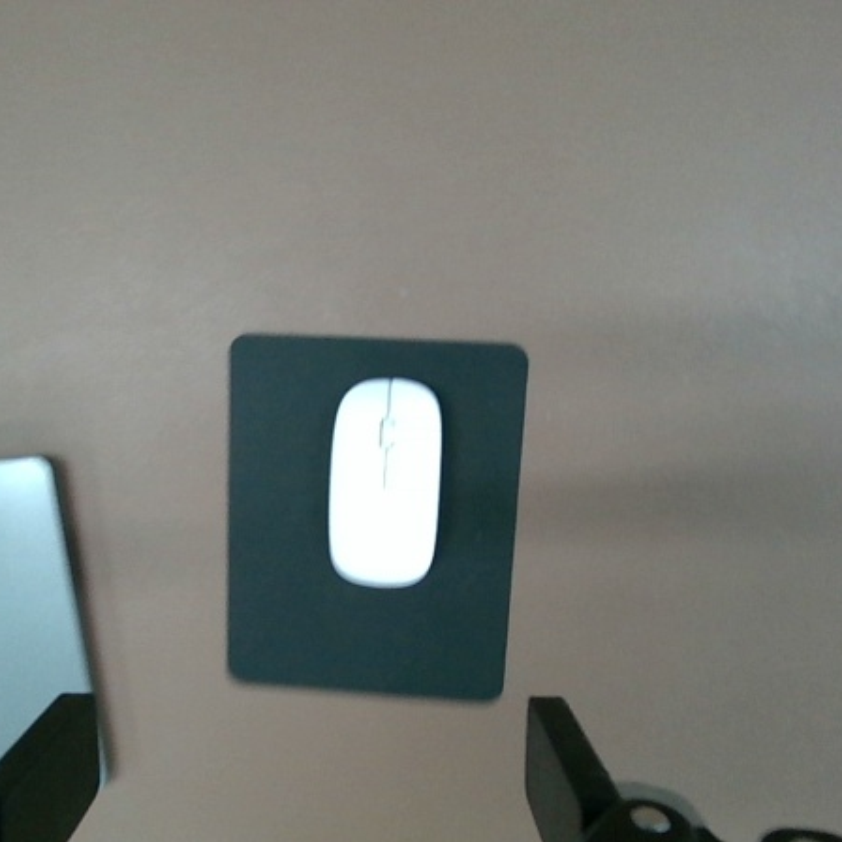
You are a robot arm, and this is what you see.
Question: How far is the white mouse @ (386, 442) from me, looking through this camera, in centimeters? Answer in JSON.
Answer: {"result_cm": 38.3}

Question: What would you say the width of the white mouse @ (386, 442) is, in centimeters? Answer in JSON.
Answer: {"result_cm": 5.8}

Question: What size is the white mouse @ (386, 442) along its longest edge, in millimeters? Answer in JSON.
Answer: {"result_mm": 115}

